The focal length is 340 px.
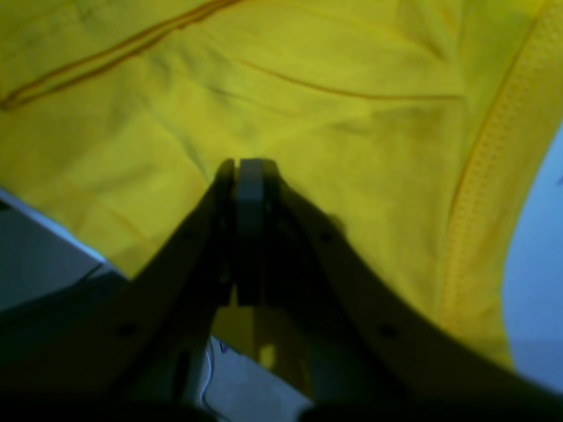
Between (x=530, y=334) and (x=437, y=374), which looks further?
(x=530, y=334)

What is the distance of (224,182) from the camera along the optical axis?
0.340 ft

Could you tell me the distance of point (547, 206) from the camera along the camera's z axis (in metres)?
0.120

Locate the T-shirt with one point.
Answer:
(293,81)

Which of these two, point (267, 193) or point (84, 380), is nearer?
point (84, 380)

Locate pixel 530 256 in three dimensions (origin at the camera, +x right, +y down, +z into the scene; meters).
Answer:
(0.086, 0.016, 0.124)

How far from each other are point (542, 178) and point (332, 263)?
0.300 feet

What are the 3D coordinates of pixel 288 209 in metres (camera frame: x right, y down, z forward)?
(0.002, 0.000, 0.093)

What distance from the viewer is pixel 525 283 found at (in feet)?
0.412

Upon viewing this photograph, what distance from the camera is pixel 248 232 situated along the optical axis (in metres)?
0.092

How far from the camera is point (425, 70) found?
0.130 m

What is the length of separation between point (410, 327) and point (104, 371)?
4.9 cm

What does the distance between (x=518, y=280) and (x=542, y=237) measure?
0.017 meters

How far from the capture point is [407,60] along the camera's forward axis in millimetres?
131

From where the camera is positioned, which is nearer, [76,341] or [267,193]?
[76,341]

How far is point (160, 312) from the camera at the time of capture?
0.059m

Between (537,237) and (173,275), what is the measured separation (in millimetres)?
123

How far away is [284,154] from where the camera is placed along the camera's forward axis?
145 millimetres
